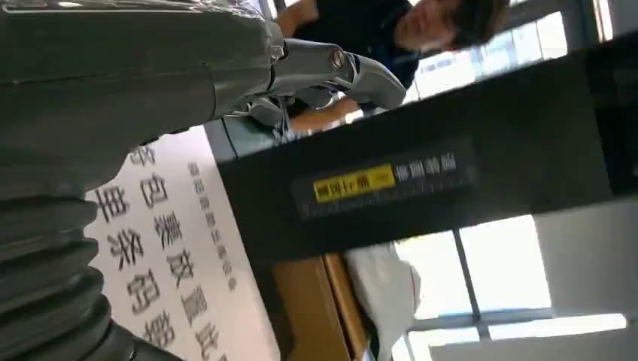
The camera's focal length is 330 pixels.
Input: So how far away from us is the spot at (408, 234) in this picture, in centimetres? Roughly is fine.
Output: roughly 37 cm
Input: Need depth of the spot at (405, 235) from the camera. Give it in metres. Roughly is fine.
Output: roughly 0.37 m
